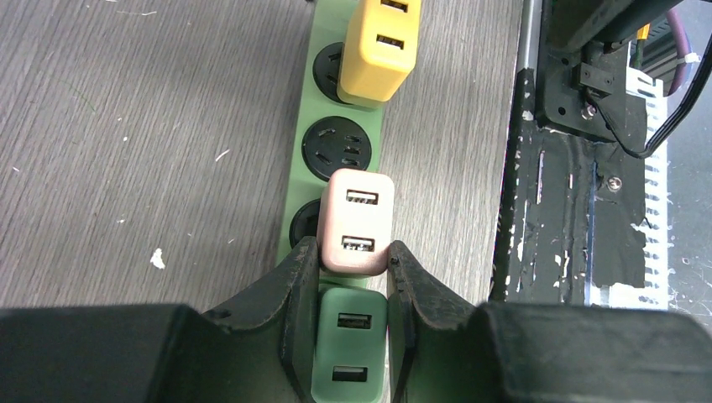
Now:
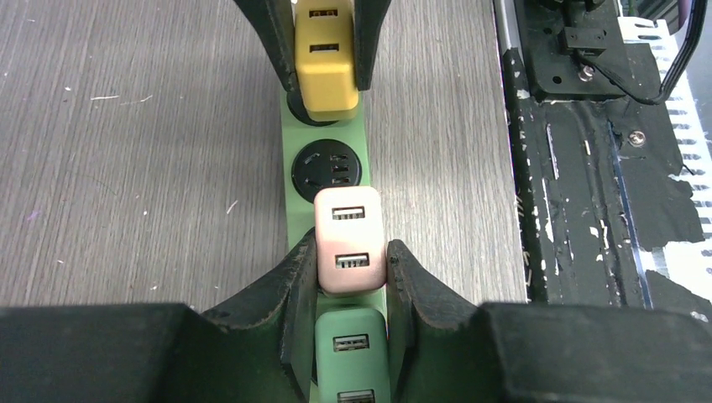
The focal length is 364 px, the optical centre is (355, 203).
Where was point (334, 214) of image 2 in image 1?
[348, 195]
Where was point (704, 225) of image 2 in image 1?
[647, 274]
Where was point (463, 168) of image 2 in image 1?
[458, 172]
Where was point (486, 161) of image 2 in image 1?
[480, 171]
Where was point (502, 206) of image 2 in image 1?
[484, 217]
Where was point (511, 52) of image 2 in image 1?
[527, 72]
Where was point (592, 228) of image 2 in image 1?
[557, 256]
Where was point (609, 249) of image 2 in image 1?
[566, 278]
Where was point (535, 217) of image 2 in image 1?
[511, 235]
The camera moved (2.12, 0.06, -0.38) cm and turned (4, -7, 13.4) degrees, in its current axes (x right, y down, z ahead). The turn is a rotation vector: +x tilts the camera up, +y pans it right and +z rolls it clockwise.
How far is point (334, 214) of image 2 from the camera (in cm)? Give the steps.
Match in image 1: (348, 195)
Lens distortion: small
Without the rotation = (348, 195) rotated by (-4, 7, -13.4) degrees = (394, 217)
Disparity in x = 394 - 334 = 60 px
Pixels from centre = 394 - 355 = 39 px
Depth = (focal length * move right - pixels from centre * move ahead) / disparity = (364 * 2.12 - 39 * (-0.38)) / 60 = (771.68 - (-14.82)) / 60 = 786.5 / 60 = 13.1 cm
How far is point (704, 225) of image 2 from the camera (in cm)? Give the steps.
Match in image 1: (647, 274)
Lens distortion: small
Without the rotation = (647, 274) rotated by (-4, 7, -13.4) degrees = (745, 226)
Disparity in x = 745 - 704 = 41 px
Pixels from centre = 745 - 355 = 390 px
Depth = (focal length * move right - pixels from centre * move ahead) / disparity = (364 * 2.12 - 390 * (-0.38)) / 41 = (771.68 - (-148.2)) / 41 = 919.88 / 41 = 22.4 cm
